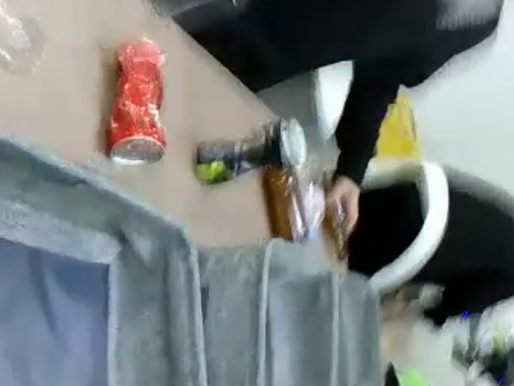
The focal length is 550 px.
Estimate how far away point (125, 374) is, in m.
0.465
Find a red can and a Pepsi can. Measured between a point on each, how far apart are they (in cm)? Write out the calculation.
Red can: at (136, 101), depth ≈ 50.5 cm
Pepsi can: at (250, 153), depth ≈ 63.4 cm
Difference in the image plane ≈ 12.0 cm
Depth difference = 63.4 - 50.5 = 12.9 cm
Distance = √(difference in the image plane² + depth difference²) = √(12.0² + 12.9²) = 17.6 cm
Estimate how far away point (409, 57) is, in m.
0.952
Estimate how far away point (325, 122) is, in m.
1.361
